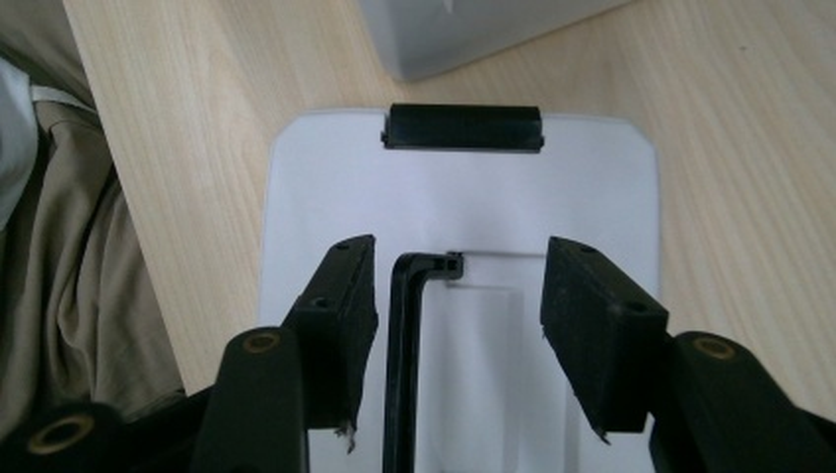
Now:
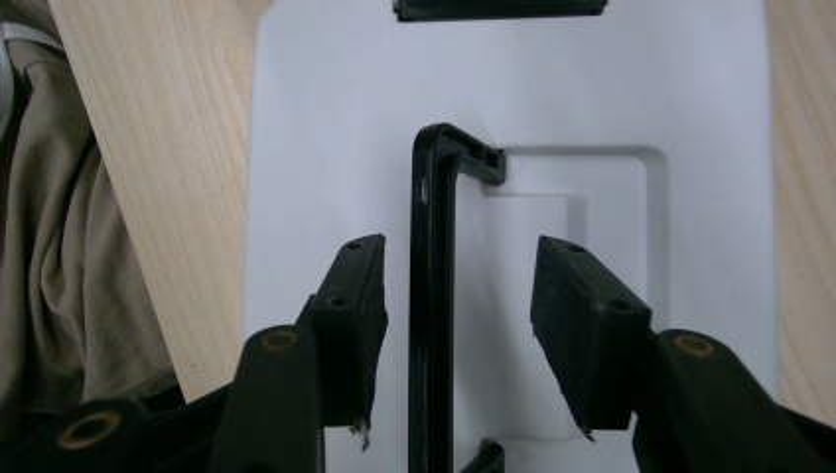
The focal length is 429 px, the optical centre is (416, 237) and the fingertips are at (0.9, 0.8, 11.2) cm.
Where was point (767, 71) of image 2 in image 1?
[656, 204]
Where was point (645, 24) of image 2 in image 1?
[572, 162]
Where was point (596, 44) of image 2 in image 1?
[535, 174]
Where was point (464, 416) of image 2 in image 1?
[421, 458]
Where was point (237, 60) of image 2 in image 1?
[252, 155]
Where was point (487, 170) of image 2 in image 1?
[448, 273]
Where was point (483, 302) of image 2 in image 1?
[440, 369]
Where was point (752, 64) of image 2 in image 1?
[646, 198]
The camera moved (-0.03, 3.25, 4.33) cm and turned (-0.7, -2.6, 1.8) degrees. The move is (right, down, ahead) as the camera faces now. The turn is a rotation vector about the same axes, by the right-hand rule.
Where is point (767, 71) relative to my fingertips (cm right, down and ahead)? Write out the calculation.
Same point in image 1: (656, 204)
Lens distortion: small
Without the rotation = (656, 204) rotated by (0.7, 2.6, -1.8) degrees = (681, 190)
Disparity in y = 190 - 71 = 119 px
Pixels from centre = 190 - 237 = -47 px
Depth = (focal length * move down - pixels from centre * move ahead) / disparity = (429 * 3.25 - (-47) * 4.33) / 119 = (1394.25 - (-203.51)) / 119 = 1597.76 / 119 = 13.4 cm
Right of the camera = (x - centre x) * depth / focal length = (767 - 416) * 13.4 / 429 = 11.0 cm
Down from the camera = (y - centre y) * depth / focal length = (71 - 237) * 13.4 / 429 = -5.2 cm
From the fingertips = (right, down, depth) - fingertips = (11.0, -5.2, 13.4) - (0.9, 0.8, 11.2) = (10.1, -6.0, 2.2) cm
Between the fingers? no
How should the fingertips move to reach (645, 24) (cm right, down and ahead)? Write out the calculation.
Same point in image 1: (572, 162)
Lens distortion: small
Without the rotation = (572, 162) rotated by (0.7, 2.6, -1.8) degrees = (592, 150)
Disparity in y = 150 - 24 = 126 px
Pixels from centre = 150 - 237 = -87 px
Depth = (focal length * move down - pixels from centre * move ahead) / disparity = (429 * 3.25 - (-87) * 4.33) / 126 = (1394.25 - (-376.71)) / 126 = 1770.96 / 126 = 14.1 cm
Right of the camera = (x - centre x) * depth / focal length = (645 - 416) * 14.1 / 429 = 7.5 cm
Down from the camera = (y - centre y) * depth / focal length = (24 - 237) * 14.1 / 429 = -7.0 cm
From the fingertips = (right, down, depth) - fingertips = (7.5, -7.0, 14.1) - (0.9, 0.8, 11.2) = (6.6, -7.8, 2.9) cm
Between the fingers? no
